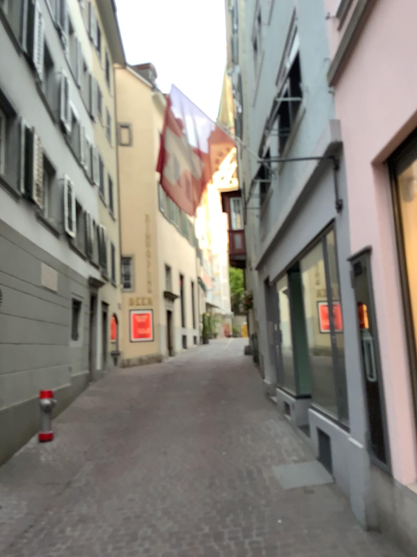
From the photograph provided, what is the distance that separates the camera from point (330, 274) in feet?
13.9

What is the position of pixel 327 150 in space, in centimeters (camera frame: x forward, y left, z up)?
(416, -108, 116)

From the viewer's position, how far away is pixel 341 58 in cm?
378

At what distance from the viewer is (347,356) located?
12.3 feet

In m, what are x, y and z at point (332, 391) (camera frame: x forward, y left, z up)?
(4.50, -1.21, -1.13)

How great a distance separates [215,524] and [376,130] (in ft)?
10.7

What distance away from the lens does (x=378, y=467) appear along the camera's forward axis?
3.19 metres

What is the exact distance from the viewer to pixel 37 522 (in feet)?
13.7

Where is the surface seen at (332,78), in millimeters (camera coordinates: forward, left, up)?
(4031, -1088, 1754)

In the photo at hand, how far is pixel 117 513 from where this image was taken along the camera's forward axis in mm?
4211

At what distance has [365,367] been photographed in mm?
3371

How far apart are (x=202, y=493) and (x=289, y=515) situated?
1007 millimetres

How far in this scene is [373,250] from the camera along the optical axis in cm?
316

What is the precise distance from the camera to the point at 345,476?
387 centimetres

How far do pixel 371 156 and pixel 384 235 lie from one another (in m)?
0.53
